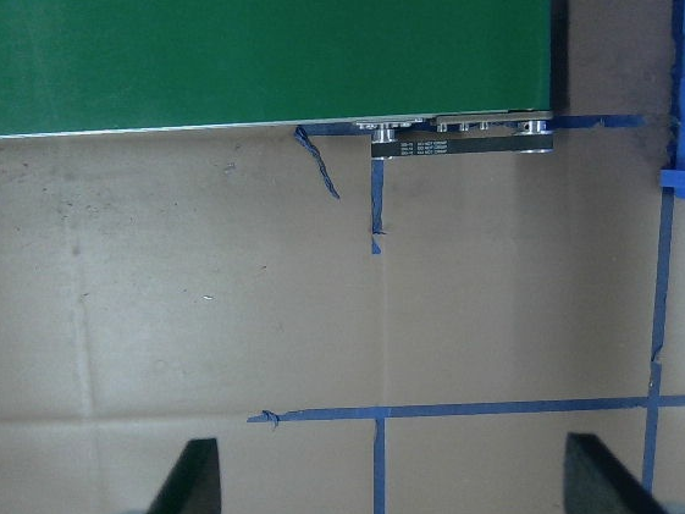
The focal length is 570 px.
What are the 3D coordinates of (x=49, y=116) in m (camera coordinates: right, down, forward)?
(-0.193, -0.093, 0.373)

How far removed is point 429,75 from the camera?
37.2 centimetres

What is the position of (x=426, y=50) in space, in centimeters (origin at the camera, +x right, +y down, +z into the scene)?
(5.5, -13.6, 36.9)

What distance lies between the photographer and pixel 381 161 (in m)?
0.45

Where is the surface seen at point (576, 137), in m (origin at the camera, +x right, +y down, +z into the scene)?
(0.187, -0.096, 0.450)

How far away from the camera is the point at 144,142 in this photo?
0.45 m

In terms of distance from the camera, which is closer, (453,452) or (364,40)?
(364,40)

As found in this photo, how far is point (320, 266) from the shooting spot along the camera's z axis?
0.47 metres

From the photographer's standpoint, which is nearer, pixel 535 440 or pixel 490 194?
pixel 490 194

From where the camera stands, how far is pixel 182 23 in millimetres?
365

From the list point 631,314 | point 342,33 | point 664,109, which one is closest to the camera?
point 342,33

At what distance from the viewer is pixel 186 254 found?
1.517 ft

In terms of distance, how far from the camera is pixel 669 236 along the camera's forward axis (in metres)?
0.47

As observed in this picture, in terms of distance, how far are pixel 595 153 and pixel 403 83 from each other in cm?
18.4

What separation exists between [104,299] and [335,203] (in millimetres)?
205

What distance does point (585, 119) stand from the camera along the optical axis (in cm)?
44.8

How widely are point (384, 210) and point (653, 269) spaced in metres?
0.23

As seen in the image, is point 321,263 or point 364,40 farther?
point 321,263

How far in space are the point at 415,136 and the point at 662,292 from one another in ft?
0.85

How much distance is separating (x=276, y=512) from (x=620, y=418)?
0.31m

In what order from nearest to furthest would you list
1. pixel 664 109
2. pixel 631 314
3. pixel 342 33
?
pixel 342 33, pixel 664 109, pixel 631 314

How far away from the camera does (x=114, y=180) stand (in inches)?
17.73

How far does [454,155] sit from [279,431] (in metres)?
0.28
